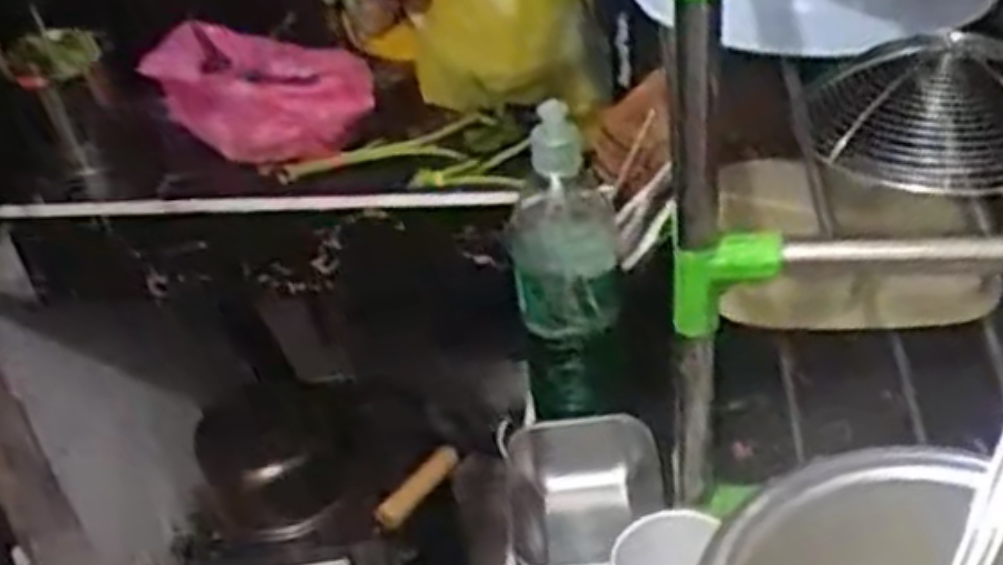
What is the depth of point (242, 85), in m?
1.151
